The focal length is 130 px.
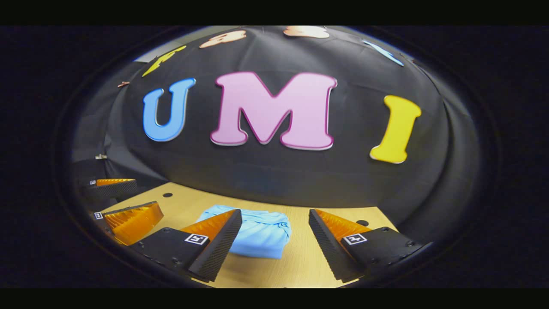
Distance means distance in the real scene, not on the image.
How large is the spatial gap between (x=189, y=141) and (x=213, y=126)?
0.141 meters

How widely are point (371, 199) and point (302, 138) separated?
488mm

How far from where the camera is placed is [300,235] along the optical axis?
37.8 centimetres

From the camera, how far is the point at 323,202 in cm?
49.7

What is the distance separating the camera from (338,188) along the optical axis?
0.445 meters

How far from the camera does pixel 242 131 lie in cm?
36.8

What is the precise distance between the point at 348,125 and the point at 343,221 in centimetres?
32.7

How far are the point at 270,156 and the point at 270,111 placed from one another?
15.7cm

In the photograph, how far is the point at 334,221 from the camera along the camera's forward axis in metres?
0.107

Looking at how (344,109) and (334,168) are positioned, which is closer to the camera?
(344,109)

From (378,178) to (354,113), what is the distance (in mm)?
325

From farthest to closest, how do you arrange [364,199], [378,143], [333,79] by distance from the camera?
[364,199] → [378,143] → [333,79]

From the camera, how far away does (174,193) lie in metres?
0.519

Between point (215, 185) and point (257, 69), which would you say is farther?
point (215, 185)

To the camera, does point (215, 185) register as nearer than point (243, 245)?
No

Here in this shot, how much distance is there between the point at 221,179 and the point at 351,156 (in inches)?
19.15

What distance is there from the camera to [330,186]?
1.457ft

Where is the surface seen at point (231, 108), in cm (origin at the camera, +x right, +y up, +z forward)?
(-12.6, 18.6, 33.1)

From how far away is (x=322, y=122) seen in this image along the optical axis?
330 mm

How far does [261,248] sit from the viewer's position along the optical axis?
0.306 m

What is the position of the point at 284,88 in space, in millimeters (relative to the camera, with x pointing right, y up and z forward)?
(26, 234, 288)

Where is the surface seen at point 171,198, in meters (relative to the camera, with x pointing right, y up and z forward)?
(-0.527, -0.197, 0.465)

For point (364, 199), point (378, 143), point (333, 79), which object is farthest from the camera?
point (364, 199)
